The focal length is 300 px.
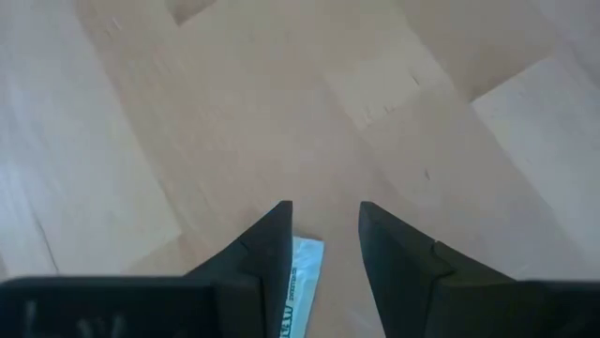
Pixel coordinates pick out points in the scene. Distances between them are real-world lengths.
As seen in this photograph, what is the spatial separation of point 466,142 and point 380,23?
2.55 inches

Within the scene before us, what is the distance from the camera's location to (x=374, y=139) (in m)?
0.127

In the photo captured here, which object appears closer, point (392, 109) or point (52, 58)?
point (392, 109)

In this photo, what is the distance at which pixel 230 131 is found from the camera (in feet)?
0.457

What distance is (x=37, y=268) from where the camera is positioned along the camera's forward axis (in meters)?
0.144

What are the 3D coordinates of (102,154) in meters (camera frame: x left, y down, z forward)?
(0.097, -0.007, 0.149)

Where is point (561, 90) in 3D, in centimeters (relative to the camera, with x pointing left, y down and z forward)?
(-10.3, -3.1, 11.7)

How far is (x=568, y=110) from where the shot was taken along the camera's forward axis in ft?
0.379

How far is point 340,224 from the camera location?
0.405ft

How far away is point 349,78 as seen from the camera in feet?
0.439

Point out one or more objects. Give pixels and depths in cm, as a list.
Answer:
- sachet (298,285): 12.2 cm

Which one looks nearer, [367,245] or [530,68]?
[367,245]

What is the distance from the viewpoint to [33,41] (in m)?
0.170

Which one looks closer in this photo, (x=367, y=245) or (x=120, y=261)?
(x=367, y=245)

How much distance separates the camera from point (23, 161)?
6.16 inches

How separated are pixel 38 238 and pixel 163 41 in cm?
11.6

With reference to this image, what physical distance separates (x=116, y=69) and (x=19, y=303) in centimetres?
15.5

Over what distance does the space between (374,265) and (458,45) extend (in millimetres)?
100
